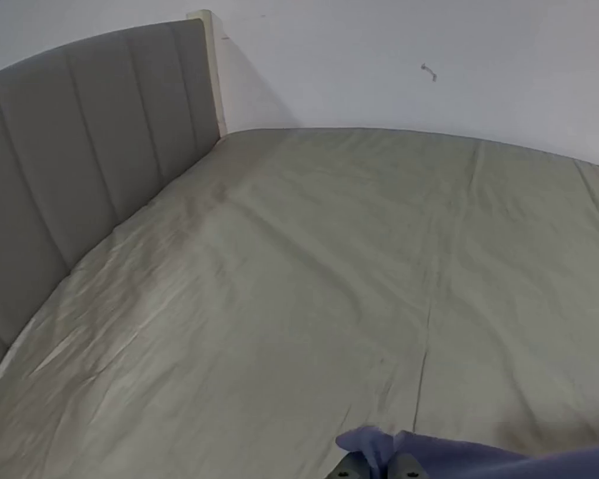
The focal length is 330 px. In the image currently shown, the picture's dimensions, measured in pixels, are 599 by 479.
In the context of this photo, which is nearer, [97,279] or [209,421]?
[209,421]

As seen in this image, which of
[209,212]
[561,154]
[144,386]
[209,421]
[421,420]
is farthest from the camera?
[561,154]

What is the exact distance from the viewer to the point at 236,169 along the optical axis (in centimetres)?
71.8

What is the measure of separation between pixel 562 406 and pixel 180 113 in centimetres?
89.9

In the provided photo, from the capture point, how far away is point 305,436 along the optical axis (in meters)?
0.23

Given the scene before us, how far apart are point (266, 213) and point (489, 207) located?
1.178 ft

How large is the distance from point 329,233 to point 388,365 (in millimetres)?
222

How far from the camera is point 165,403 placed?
0.27m

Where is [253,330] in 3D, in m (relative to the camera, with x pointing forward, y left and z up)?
(0.330, 0.048, -0.090)

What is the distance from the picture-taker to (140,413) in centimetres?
26.7

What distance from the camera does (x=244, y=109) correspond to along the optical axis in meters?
0.98

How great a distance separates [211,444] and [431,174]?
1.876 feet

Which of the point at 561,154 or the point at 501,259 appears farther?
the point at 561,154

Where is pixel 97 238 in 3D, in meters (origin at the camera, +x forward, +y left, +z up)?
(0.559, 0.374, 0.020)

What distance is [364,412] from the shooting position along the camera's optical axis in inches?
9.42

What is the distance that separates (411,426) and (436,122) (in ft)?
2.75

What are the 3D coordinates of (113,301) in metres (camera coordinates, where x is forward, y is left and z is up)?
(0.407, 0.252, -0.069)

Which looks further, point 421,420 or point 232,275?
point 232,275

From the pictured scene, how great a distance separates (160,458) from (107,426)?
74 mm

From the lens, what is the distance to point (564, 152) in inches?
29.52

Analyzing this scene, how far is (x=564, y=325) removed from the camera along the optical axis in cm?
27.1

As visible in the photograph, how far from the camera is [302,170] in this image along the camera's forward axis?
0.66 meters

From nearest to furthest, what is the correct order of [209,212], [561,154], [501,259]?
1. [501,259]
2. [209,212]
3. [561,154]
